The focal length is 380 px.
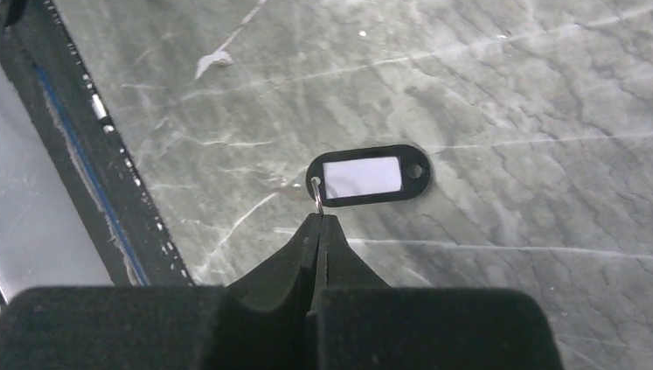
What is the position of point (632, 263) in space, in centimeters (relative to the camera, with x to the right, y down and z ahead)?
(9.9, 2.5, 11.9)

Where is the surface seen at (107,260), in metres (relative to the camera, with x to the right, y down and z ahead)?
(-0.196, 0.067, 0.344)

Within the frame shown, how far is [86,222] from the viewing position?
34.9cm

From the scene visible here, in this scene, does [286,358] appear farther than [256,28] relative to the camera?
No

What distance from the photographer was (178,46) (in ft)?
0.71

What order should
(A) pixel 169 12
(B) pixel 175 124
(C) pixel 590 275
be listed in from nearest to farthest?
1. (C) pixel 590 275
2. (A) pixel 169 12
3. (B) pixel 175 124

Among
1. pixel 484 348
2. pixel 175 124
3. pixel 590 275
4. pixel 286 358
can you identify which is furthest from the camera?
pixel 175 124

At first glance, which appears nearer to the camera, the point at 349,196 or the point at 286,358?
the point at 286,358

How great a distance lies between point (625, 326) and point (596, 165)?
0.06 meters

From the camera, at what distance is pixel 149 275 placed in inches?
12.25

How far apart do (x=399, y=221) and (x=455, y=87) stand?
0.200 feet

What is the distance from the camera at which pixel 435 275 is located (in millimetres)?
162

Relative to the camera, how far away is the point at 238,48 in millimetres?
190

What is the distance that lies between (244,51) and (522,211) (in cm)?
14.5

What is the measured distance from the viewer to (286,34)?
171 mm

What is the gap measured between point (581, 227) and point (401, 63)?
0.09 m

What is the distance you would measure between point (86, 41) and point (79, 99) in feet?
0.16

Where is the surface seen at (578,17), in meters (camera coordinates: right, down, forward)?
(0.075, -0.050, 0.109)

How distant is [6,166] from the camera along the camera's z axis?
43.9 centimetres

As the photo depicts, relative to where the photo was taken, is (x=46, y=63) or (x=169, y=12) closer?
(x=169, y=12)

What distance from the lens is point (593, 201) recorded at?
0.395 feet

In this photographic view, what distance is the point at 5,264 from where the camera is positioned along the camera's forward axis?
0.57m
